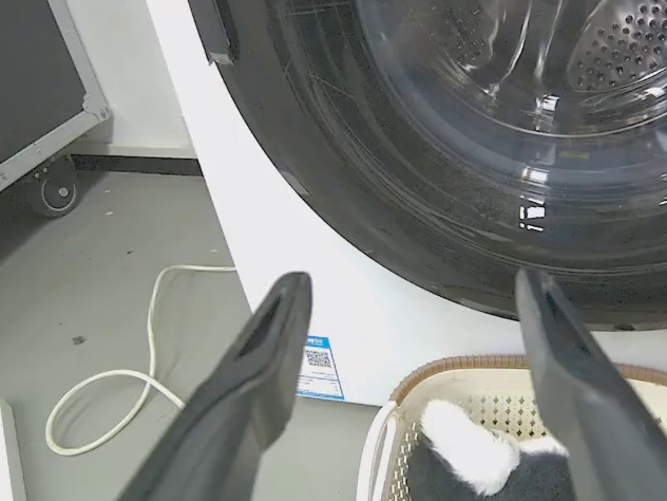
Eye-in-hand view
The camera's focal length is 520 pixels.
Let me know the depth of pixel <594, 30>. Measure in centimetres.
Approx. 31.9 cm
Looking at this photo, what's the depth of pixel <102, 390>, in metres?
Approx. 0.758 m
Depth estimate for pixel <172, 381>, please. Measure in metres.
Approx. 0.743 m
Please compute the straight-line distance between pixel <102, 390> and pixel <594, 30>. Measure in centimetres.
Approx. 73.4 cm
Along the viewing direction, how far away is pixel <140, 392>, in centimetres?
Approx. 73.7 cm
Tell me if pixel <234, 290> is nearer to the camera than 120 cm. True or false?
True
